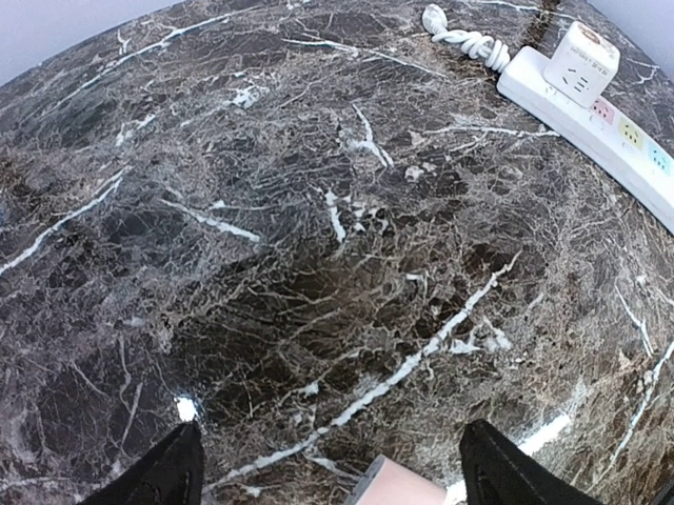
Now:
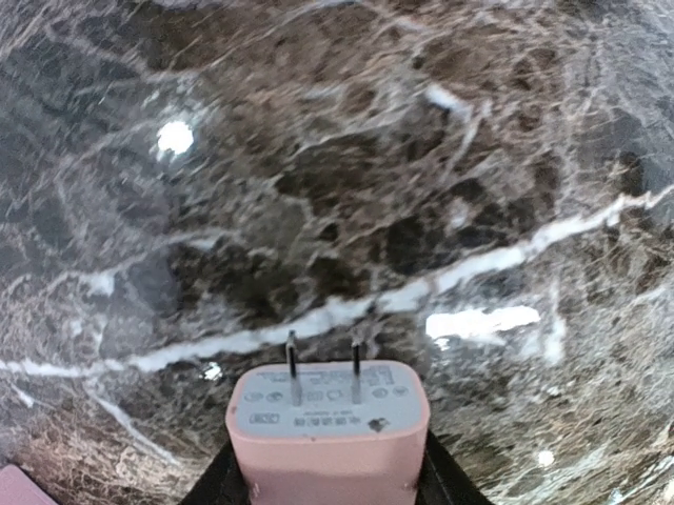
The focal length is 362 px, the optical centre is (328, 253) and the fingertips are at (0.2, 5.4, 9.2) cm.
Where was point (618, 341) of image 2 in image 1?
[535, 325]
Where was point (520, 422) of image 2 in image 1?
[514, 381]
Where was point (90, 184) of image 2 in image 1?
[297, 348]
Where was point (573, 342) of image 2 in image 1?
[511, 335]
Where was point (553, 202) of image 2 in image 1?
[466, 291]
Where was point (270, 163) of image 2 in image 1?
[368, 318]
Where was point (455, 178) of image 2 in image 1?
[428, 300]
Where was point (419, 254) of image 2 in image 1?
[429, 329]
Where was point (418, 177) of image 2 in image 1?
[416, 305]
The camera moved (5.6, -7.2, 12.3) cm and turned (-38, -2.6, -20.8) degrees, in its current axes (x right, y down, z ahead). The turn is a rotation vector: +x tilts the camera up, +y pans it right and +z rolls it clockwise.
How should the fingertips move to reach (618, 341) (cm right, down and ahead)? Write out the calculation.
Match in image 1: (535, 325)
Lens distortion: too large to triangulate
Depth ≈ 8.9 cm
Right of the camera ≈ 9.4 cm
Down from the camera ≈ 2.9 cm
Offset = (right, down, depth) - fingertips = (9.4, 2.9, 8.9) - (0.2, 5.4, 9.2) = (9.2, -2.5, -0.3) cm
Would the fingertips close on that exact spot? no
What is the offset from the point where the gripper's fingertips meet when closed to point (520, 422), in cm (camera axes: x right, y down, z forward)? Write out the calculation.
Match in image 1: (514, 381)
Lens distortion: too large to triangulate
Depth ≈ 9.5 cm
Right of the camera ≈ 6.1 cm
Down from the camera ≈ 5.4 cm
Offset = (right, down, depth) - fingertips = (6.1, 5.4, 9.5) - (0.2, 5.4, 9.2) = (5.9, 0.0, 0.3) cm
Would the fingertips close on that exact spot? no
